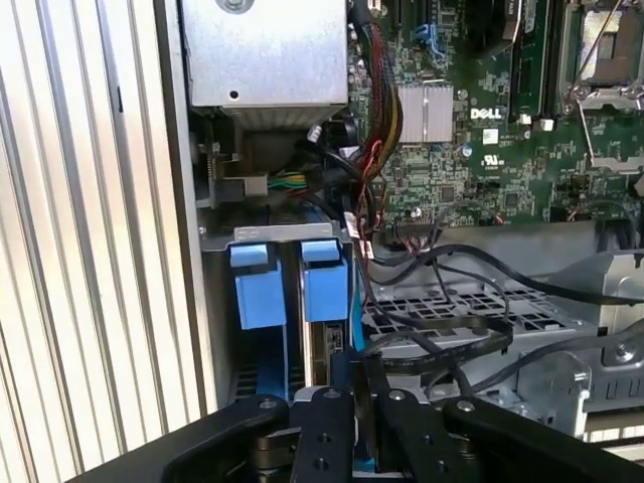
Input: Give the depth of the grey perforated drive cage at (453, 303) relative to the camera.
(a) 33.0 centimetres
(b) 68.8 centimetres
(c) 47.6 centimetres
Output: a
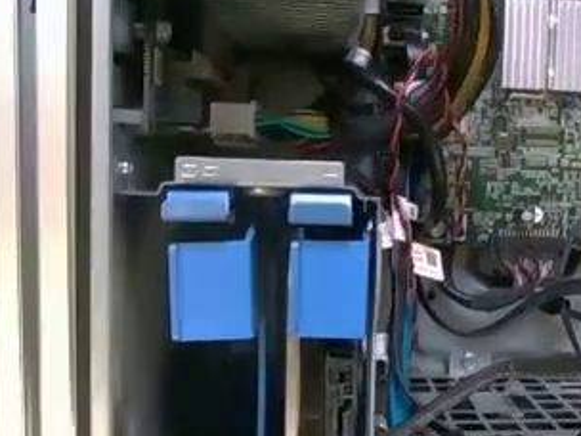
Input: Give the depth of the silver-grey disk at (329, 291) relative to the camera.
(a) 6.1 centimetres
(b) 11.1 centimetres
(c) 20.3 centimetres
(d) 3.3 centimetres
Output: c
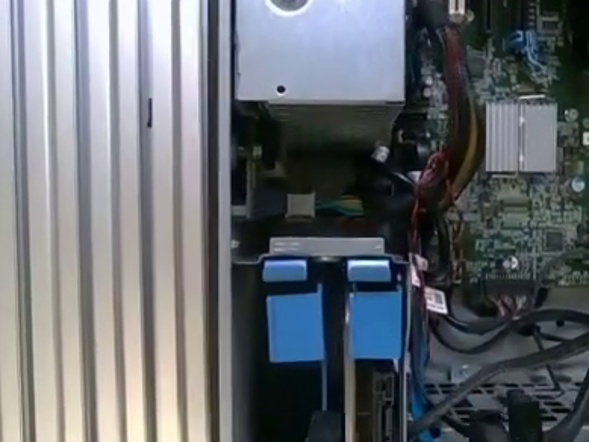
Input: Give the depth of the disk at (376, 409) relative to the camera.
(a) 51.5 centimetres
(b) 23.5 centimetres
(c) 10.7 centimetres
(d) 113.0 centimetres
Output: b
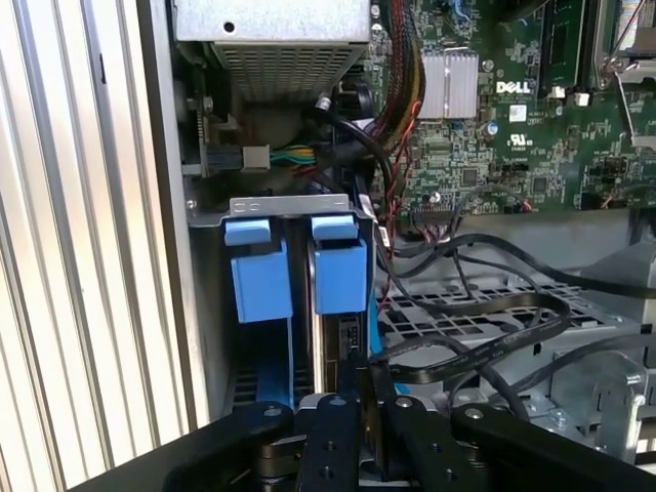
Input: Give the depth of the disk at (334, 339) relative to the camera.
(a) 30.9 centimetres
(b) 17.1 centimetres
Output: b
